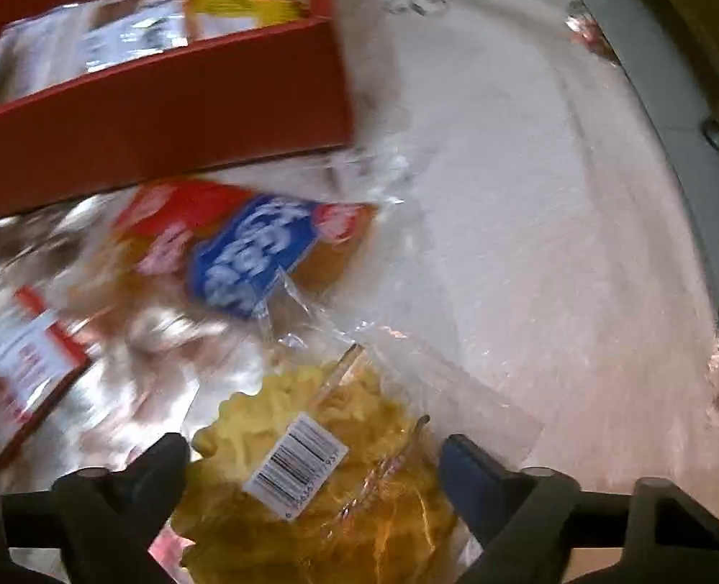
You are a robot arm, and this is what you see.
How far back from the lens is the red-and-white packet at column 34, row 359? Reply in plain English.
Approximately 0.202 meters.
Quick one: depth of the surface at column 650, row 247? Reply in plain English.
Approximately 0.203 meters.
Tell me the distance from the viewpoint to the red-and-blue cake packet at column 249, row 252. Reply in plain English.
I'd estimate 0.192 meters.
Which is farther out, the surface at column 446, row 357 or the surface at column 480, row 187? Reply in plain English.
The surface at column 480, row 187 is the farther one.
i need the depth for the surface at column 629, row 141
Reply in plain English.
The depth is 0.227 meters.
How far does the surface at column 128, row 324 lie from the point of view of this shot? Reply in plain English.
0.214 meters.
